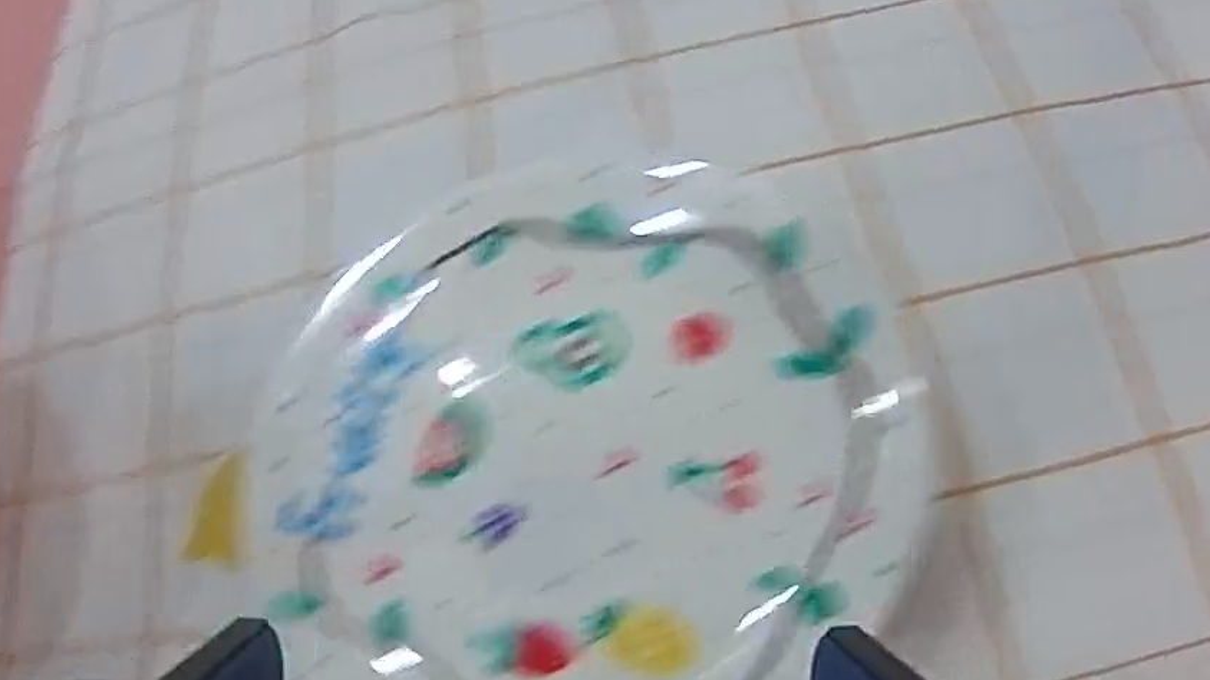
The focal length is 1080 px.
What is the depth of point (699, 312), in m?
0.229
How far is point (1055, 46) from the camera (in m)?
0.263
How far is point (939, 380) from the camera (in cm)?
23.1
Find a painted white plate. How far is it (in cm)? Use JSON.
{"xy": [579, 459], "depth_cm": 22.2}
